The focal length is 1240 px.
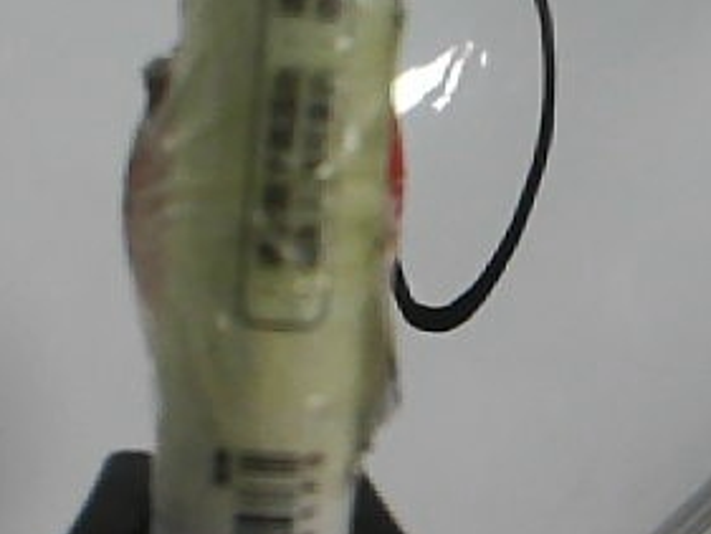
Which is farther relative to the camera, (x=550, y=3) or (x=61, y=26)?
(x=550, y=3)

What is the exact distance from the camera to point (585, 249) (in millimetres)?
264

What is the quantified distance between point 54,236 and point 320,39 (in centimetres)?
10.7

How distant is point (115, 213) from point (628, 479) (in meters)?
0.143

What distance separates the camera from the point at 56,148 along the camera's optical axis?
17.4cm

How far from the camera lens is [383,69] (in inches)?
3.07

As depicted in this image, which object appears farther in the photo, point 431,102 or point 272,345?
point 431,102

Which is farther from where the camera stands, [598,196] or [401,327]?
[598,196]

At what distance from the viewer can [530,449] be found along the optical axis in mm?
252

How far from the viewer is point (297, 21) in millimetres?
75

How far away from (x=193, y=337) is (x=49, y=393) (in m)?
0.102

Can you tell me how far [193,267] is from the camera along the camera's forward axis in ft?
0.257

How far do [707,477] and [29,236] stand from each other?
189mm

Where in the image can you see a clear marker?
[297,62]

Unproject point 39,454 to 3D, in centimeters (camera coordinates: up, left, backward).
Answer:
(-2.6, 4.4, -17.3)

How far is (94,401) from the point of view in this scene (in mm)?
180

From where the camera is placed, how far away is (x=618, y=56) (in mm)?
270

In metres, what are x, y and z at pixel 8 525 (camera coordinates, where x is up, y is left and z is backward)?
(-0.035, 0.047, -0.170)
